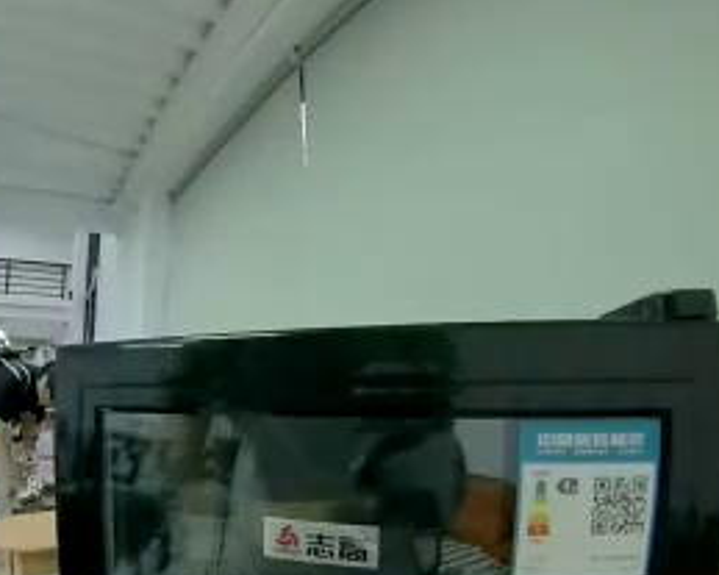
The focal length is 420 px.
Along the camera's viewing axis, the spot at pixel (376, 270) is 139 cm out.
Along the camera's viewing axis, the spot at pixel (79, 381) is 22 cm out.
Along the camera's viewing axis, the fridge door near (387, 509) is 18 cm out.
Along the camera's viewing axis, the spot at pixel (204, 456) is 19 cm out.
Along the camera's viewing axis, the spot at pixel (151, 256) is 295 cm out.
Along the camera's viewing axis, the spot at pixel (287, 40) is 187 cm out.
